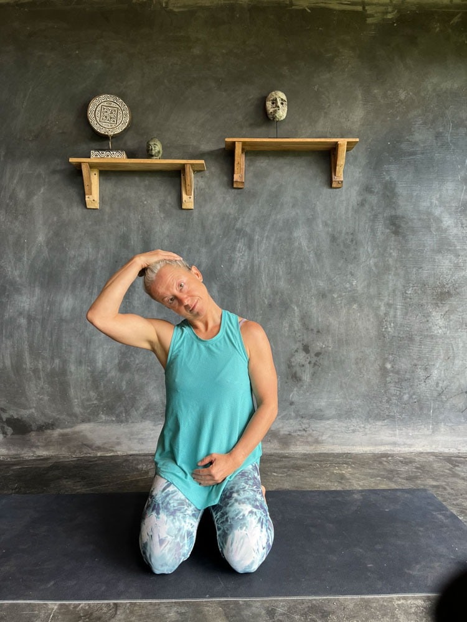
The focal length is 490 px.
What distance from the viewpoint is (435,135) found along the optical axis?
3.27 metres

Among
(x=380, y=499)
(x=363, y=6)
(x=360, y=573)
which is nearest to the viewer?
(x=360, y=573)

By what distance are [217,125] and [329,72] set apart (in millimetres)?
822

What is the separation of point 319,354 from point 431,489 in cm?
106

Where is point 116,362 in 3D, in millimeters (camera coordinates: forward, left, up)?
(3309, 791, -352)

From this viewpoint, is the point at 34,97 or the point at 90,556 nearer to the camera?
the point at 90,556

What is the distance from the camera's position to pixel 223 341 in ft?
6.38

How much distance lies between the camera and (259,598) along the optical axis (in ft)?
5.34

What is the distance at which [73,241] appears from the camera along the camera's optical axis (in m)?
3.29

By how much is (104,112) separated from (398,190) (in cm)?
201

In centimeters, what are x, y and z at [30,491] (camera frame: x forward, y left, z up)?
(276, 115, -102)

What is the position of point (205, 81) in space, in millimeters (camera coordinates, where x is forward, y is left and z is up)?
(3252, 185, 1532)

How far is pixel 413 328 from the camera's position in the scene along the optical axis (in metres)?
3.33

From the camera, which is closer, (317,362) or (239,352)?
(239,352)

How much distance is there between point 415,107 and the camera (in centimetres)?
327

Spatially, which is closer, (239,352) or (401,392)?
(239,352)

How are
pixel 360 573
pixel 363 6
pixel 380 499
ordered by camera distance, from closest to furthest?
pixel 360 573
pixel 380 499
pixel 363 6

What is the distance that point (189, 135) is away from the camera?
326 cm

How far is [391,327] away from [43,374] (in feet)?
7.80

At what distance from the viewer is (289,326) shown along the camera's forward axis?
3.32 meters

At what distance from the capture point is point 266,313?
331 centimetres

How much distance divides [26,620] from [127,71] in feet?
10.1

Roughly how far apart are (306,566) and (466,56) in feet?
10.7
